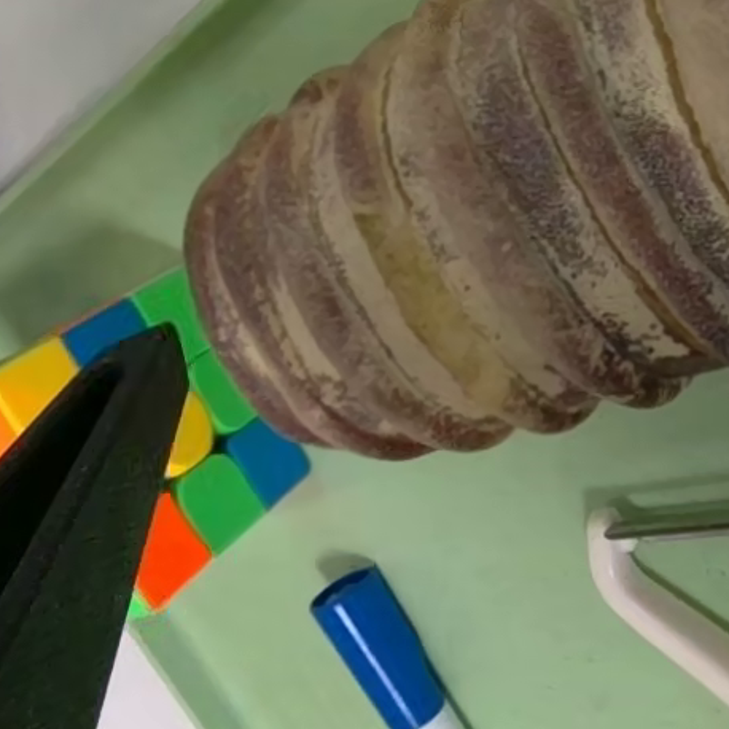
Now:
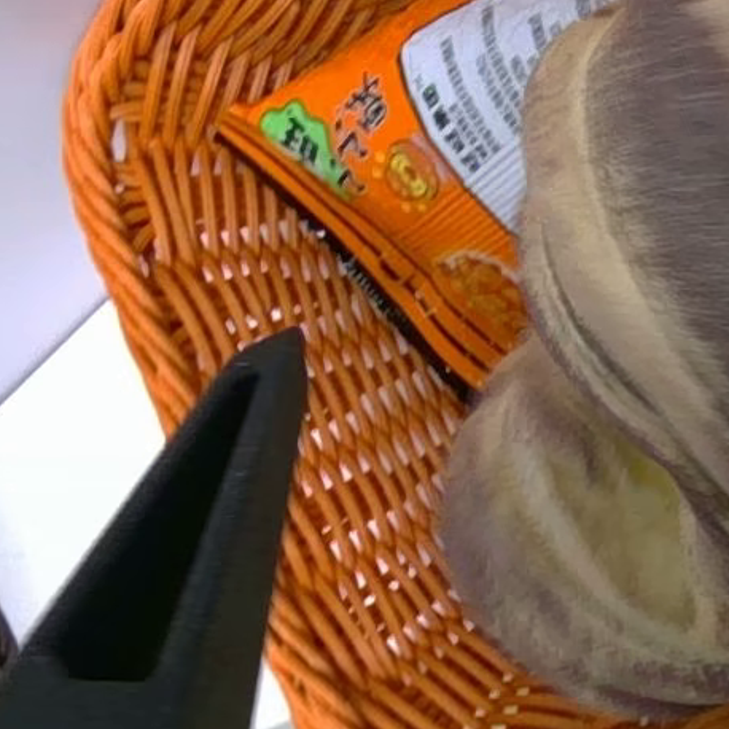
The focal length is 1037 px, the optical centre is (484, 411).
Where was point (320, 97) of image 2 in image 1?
out of view
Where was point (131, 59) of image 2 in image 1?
out of view
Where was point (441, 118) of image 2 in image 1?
out of view
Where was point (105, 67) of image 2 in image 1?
out of view
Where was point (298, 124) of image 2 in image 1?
out of view
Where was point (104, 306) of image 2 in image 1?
out of view
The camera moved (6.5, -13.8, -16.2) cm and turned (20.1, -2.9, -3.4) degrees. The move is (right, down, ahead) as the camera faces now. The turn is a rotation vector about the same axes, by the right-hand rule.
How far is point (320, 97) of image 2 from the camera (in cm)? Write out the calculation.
In image 1: out of view, so can't triangulate
Estimated depth ≈ 20.1 cm
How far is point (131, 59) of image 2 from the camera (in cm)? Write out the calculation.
In image 1: out of view, so can't triangulate
Estimated depth ≈ 22.4 cm
